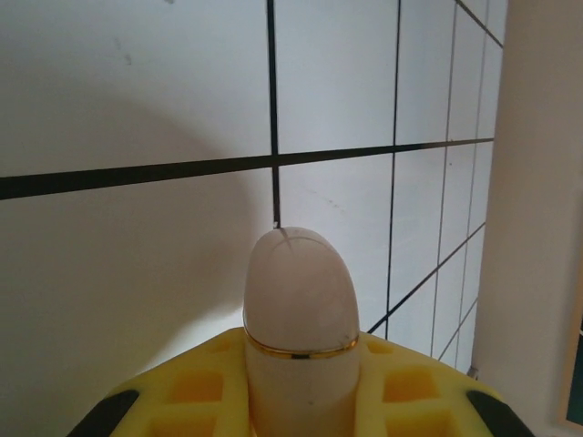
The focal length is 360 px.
(1) Depth estimate for the cream rounded charging case at 301,291, please.
[A] 3.5 cm
[B] 6.3 cm
Solution: [B]
(2) How far does the camera sit from the spot at 455,124?
[A] 16.5 cm
[B] 28.8 cm
Solution: [B]
(3) how far away is the spot at 547,274 from the camera in this shot
[A] 10.9 cm
[B] 28.8 cm
[C] 17.8 cm
[D] 46.8 cm
Solution: [D]
(4) Tell me which of the spot at 377,131 and the spot at 186,165 sits nearer to the lens.
[A] the spot at 186,165
[B] the spot at 377,131
Solution: [A]
(5) What's the z-distance of the spot at 485,153 from the camera?
[A] 39.1 cm
[B] 23.0 cm
Solution: [A]
(6) Is it the case that the spot at 347,199 lies farther from the camera than the spot at 19,153?
[A] No
[B] Yes
Solution: [B]
(7) what is distance between the cream rounded charging case at 301,291 and the spot at 547,274
[A] 27.2 cm
[B] 52.9 cm
[C] 14.0 cm
Solution: [B]
(8) Not the pixel distance, the real one: how far is the spot at 485,153 from the spot at 186,165?
[A] 80.7 cm
[B] 38.7 cm
[C] 18.5 cm
Solution: [B]
